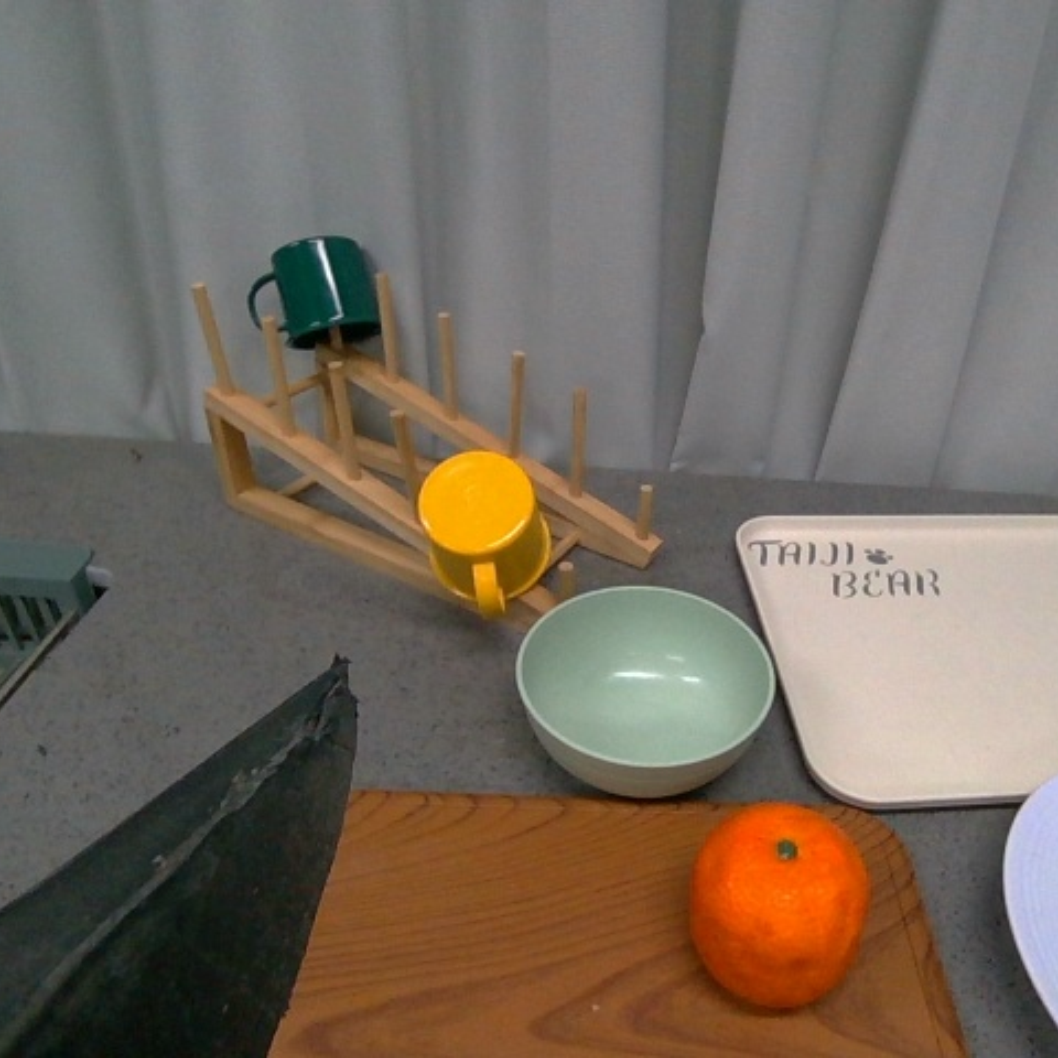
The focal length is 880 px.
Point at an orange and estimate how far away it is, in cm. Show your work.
Location: (783, 904)
Edge pixels: (779, 803), (779, 1010)
Apparent span = 1010 - 803 = 207 px
True span: about 7.8 cm
Depth = focal length * true span / apparent span = 880 * 7.8 / 207 = 33.2 cm
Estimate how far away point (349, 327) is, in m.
0.68
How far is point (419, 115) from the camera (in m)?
0.62
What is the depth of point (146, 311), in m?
0.71
